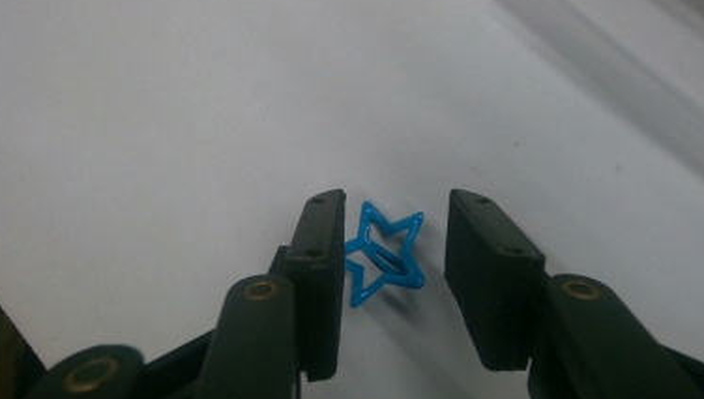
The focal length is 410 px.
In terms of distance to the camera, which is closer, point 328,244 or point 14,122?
point 328,244

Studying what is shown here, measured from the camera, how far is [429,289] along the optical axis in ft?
0.385

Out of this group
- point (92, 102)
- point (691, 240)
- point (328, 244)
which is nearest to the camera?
point (328, 244)

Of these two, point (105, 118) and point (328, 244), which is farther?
point (105, 118)

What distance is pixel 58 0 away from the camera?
145mm

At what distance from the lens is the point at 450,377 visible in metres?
0.113

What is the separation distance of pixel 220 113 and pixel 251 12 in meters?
0.038

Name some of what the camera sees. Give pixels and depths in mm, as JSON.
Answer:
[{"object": "small blue star-shaped paper clip", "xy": [384, 255], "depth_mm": 118}]

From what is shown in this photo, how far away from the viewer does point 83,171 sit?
0.131 m

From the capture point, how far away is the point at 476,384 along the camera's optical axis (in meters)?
0.112

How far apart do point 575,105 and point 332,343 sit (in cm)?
10.4

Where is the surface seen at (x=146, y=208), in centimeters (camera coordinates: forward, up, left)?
(12.7, -0.3, 6.4)

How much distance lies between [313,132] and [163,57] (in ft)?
0.194

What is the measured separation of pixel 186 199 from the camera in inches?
5.01

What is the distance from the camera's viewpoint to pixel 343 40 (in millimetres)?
134

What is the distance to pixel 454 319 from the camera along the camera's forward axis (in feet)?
0.379

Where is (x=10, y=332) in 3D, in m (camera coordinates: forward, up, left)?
(0.122, -0.040, 0.102)

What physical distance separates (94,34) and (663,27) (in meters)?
0.189
